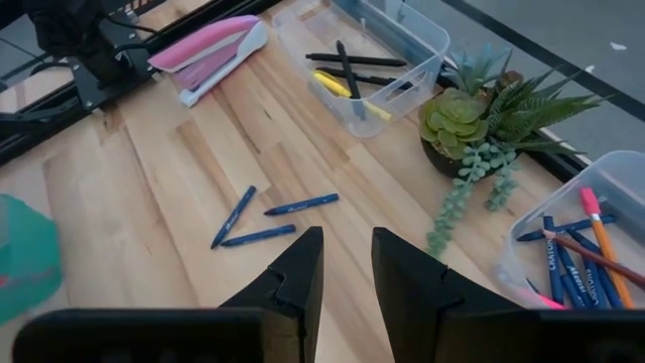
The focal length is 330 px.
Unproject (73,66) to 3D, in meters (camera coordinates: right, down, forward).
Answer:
(-0.421, -0.200, 0.553)

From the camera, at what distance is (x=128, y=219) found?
16.49 inches

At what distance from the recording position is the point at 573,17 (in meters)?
1.518

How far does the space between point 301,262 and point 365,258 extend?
27.6 centimetres

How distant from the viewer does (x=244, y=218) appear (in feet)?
1.275

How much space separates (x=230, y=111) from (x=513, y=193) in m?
0.377

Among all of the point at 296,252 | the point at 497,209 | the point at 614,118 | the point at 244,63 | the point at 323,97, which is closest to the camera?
the point at 296,252

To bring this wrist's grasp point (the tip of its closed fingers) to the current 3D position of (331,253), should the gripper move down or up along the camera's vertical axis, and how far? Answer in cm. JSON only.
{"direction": "down", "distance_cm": 5.7}

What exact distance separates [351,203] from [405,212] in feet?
0.199

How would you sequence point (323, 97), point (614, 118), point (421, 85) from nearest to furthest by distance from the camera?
point (421, 85)
point (323, 97)
point (614, 118)

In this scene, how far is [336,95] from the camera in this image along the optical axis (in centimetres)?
44.4

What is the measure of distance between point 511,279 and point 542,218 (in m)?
0.087

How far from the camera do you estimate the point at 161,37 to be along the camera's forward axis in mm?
557

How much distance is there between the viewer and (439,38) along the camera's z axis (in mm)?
380

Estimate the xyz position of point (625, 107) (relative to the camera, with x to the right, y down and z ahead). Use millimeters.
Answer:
(1204, -298, 1274)

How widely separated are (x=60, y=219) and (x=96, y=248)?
84 millimetres

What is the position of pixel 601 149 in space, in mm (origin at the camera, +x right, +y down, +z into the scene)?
(1059, -125, 1215)

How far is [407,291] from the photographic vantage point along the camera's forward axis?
75mm

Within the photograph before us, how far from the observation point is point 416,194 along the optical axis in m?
0.364

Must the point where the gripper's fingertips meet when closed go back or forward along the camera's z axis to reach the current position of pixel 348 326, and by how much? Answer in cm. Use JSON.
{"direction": "forward", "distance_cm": 20.5}

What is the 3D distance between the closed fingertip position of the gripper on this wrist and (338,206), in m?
0.266

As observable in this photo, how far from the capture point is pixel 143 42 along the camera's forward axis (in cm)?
55.0

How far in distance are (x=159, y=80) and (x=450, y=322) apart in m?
0.586

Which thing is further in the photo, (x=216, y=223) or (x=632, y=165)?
(x=216, y=223)

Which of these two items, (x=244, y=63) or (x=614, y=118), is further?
(x=614, y=118)

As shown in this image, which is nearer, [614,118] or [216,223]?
[216,223]

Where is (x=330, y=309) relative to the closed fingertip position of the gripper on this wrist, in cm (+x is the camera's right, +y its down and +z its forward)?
(0.0, 10.7, 21.5)
